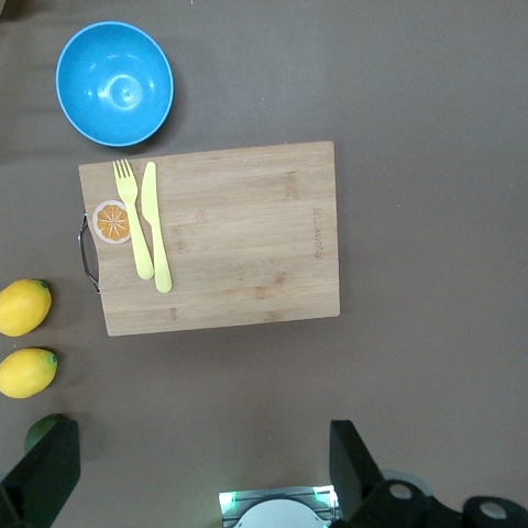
sideways move needed to align with the orange at (110, 219)? Roughly is fine.
Answer: 15 cm left
how much to nudge the hand left or right for the wooden cutting board at (249, 213)
Roughly is fine.
Answer: 3 cm right
Robot self-check: advance 80 cm in gripper direction; still short of the wooden cutting board at (249, 213)?
Answer: No
The wooden cutting board at (249, 213): does the gripper go up or down in its camera picture to point straight at it?
Answer: Up
